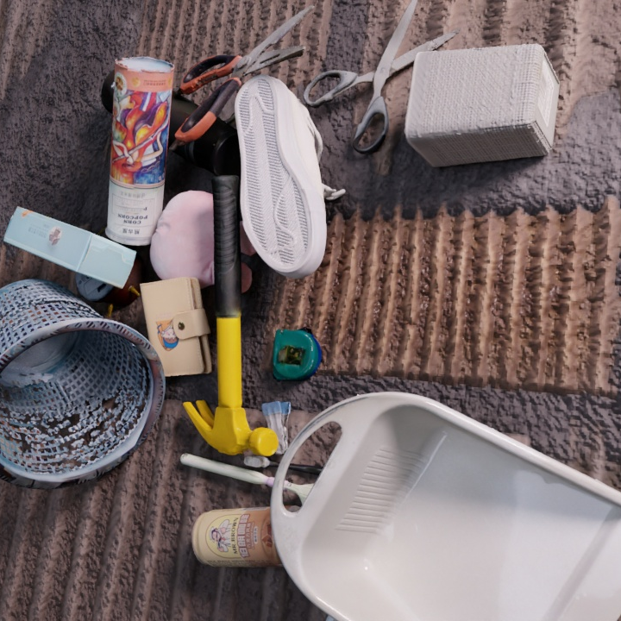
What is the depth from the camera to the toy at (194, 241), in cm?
93.0
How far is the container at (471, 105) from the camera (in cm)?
73.6
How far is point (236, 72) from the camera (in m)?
0.878
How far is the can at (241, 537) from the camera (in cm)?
80.5
